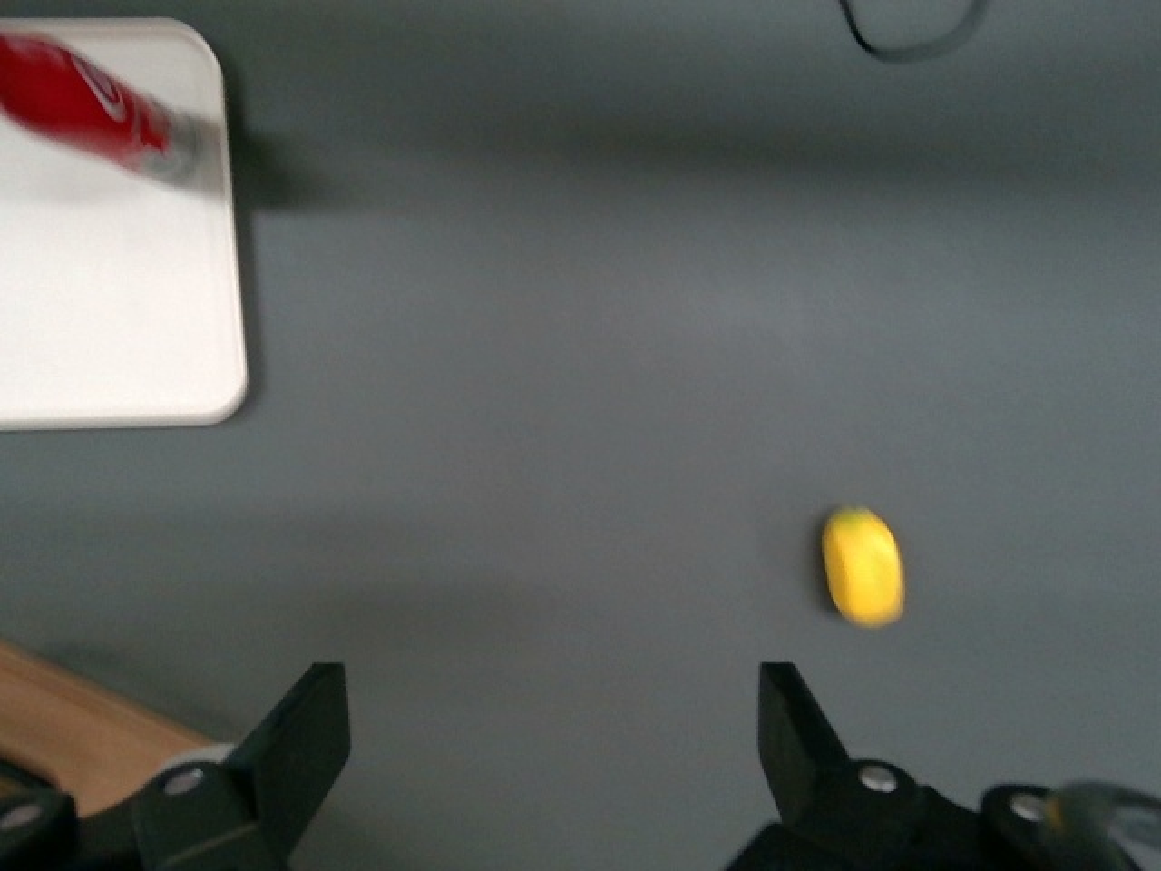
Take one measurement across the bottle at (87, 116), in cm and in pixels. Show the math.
Physical size ~ 4.5 cm
Edge pixels: (73, 145), (108, 75)
Apparent size = sqrt((108 - 73)**2 + (145 - 75)**2) = 78 px
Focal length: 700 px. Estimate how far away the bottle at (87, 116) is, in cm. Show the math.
Distance from the camera = focal length * physical size / apparent size = 700 * 4.5 / 78 = 40.4 cm
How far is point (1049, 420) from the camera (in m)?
0.531
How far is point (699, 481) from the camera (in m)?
0.527
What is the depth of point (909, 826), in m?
0.086
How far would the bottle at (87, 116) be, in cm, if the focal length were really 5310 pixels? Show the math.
Distance from the camera = focal length * physical size / apparent size = 5310 * 4.5 / 78 = 306.3 cm
